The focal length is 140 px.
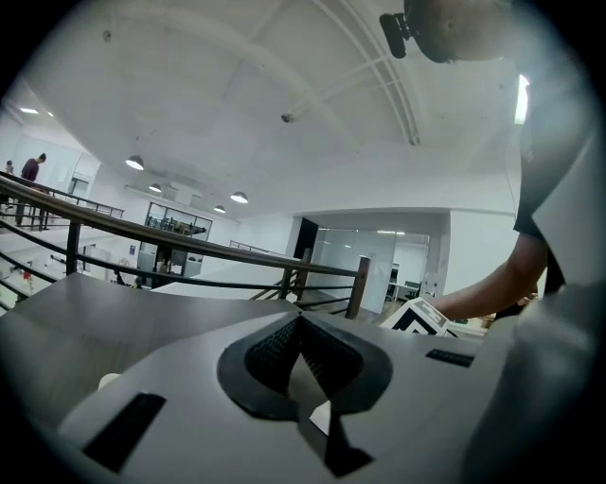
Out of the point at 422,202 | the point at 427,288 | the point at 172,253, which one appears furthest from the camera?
the point at 172,253

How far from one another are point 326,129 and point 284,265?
2.89 m

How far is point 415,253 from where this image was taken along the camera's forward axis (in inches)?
192.13

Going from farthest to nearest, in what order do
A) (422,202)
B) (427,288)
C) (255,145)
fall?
(255,145)
(427,288)
(422,202)

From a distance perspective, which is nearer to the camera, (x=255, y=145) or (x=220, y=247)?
(x=220, y=247)

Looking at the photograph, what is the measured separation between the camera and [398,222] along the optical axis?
3.07 m

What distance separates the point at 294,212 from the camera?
12.722ft

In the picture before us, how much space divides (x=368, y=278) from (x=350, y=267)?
68.2 cm

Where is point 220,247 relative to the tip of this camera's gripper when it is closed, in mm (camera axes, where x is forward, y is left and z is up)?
(660, 471, 33)

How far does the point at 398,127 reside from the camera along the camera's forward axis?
1830 mm

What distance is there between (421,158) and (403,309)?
9.799 ft

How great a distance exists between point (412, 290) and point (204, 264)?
9931 millimetres

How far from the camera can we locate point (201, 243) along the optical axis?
707 mm

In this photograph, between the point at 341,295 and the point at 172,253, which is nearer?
the point at 341,295

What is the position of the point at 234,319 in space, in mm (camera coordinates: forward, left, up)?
(559, 290, -334)

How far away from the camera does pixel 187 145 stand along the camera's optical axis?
318.0cm

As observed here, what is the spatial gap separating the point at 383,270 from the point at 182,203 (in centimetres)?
756.4

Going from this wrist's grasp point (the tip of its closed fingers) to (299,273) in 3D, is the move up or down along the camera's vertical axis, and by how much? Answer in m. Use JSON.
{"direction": "down", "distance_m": 0.678}

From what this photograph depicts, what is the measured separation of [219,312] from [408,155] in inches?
130.59

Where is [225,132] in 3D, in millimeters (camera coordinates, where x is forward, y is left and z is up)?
(2822, 1857, 2796)

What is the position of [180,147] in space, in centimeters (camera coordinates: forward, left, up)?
(326.9, 383.4, 309.0)

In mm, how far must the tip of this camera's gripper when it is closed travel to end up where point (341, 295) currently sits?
5043

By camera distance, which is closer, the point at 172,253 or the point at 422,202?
the point at 422,202

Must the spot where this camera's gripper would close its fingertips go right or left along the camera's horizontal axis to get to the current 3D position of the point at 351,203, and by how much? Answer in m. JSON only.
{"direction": "right", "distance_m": 1.035}

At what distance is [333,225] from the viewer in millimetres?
4942

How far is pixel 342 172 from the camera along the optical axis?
2.96m

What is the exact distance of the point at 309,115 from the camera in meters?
2.17
